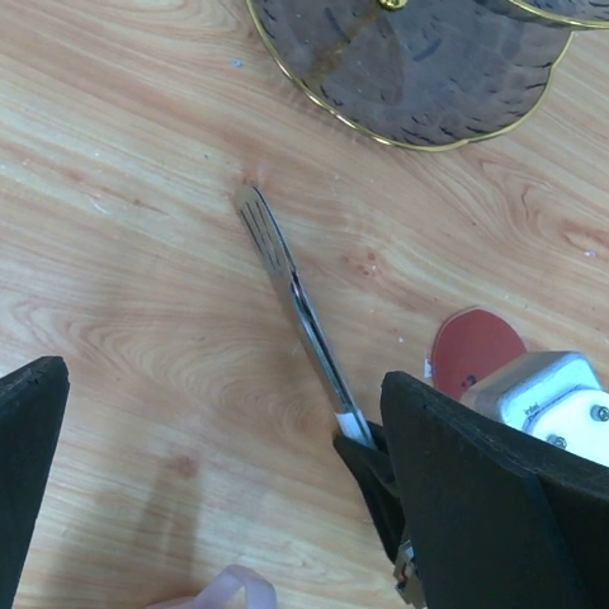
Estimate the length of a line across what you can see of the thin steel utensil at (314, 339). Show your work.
Actual size ≈ 17.2 cm
Opposite edges: (243, 187), (364, 444)
Size in pixels = √((364 − 243)² + (444 − 187)²) = 284 px
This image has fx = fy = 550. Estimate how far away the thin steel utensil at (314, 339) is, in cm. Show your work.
Distance = focal length × actual size ÷ size in pixels = 550 × 17.2 ÷ 284 = 33.3 cm
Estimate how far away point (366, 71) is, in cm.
35.4
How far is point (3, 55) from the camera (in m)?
0.31
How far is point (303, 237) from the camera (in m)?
0.35
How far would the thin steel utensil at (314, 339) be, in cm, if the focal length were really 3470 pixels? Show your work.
Distance = focal length × actual size ÷ size in pixels = 3470 × 17.2 ÷ 284 = 210.2 cm
